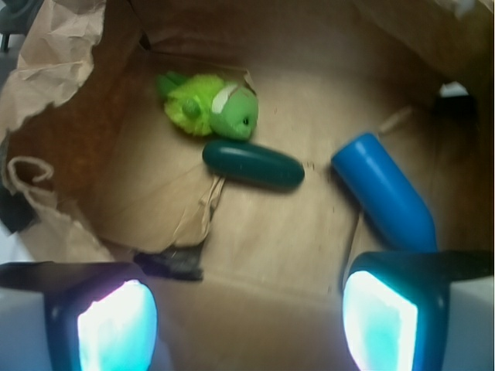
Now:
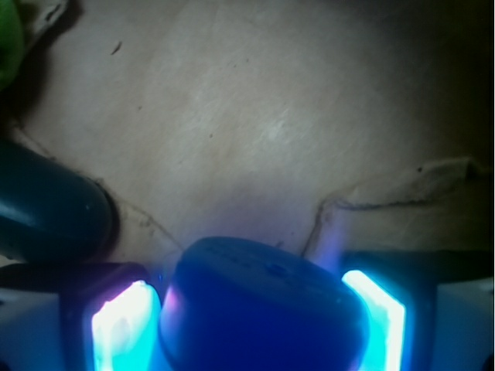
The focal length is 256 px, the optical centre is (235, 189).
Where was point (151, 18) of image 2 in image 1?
[284, 99]
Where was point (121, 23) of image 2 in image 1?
[274, 103]
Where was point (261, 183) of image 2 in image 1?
[339, 139]
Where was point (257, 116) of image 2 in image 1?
[330, 120]
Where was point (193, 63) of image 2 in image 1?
[304, 110]
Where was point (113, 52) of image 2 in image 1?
[275, 113]
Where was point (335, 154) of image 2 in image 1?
[357, 124]
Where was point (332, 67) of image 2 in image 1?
[346, 99]
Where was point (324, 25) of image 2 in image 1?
[339, 88]
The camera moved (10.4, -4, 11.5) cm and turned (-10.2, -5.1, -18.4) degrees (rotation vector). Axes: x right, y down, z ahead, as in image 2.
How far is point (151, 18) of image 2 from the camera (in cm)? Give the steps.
Match in image 1: (284, 99)
Lens distortion: too large to triangulate
Depth by eye ≈ 6.5 cm
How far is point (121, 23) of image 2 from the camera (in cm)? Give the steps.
Match in image 1: (274, 103)
Lens distortion: too large to triangulate
Depth by eye ≈ 6.6 cm
